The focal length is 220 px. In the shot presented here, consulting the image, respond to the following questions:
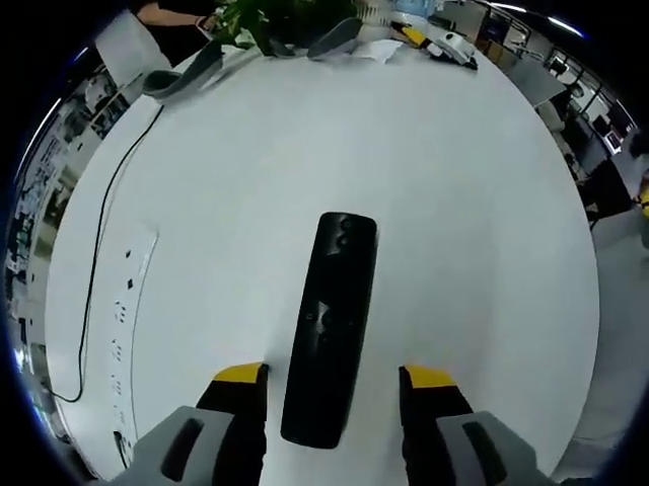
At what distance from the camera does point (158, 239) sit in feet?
0.480

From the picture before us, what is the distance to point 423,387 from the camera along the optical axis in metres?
0.078

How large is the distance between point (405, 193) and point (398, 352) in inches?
4.52

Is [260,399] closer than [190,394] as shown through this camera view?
Yes

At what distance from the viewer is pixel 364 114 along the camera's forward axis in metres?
0.181

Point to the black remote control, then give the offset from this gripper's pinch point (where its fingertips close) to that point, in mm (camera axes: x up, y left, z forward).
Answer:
(330,327), offset (13, 1, -10)

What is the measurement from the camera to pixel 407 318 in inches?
5.04

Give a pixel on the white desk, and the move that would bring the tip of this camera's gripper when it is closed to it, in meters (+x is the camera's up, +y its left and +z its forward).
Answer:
[477,243], offset (0.064, -0.114, 0.017)

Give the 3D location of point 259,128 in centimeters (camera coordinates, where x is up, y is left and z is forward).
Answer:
(13.6, 7.9, 17.9)

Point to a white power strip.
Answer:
(127, 324)

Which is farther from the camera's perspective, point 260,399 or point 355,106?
point 355,106

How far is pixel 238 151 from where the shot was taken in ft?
0.557

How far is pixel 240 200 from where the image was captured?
15.4 centimetres

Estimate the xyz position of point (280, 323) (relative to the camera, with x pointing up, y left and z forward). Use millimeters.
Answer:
(-40, 35, 128)

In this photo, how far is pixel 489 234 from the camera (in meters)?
0.144

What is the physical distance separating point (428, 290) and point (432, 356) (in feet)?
0.149

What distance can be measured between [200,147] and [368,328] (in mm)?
243

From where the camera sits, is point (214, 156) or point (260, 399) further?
point (214, 156)

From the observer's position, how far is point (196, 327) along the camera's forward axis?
0.126 m

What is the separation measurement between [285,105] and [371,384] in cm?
27.3
